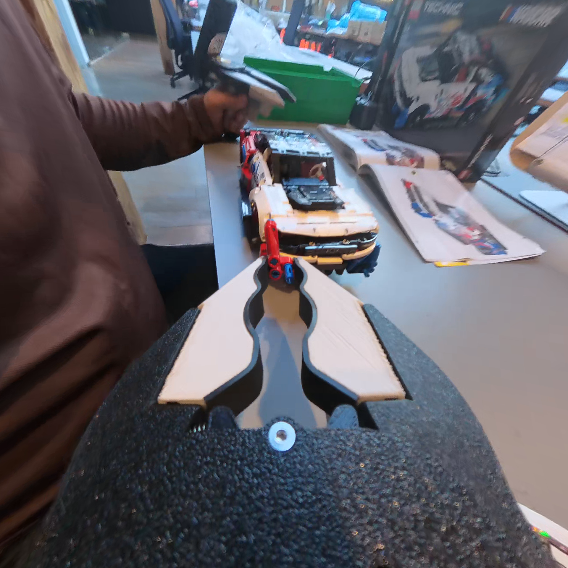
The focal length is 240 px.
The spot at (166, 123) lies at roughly 0.447 metres from the camera.
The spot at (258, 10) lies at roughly 4.153 metres from the camera.
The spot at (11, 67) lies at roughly 0.157 metres from the camera.
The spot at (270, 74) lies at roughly 0.550 metres from the camera.
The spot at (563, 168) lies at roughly 0.385 metres from the camera.
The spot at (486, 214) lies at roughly 0.410 metres from the camera.
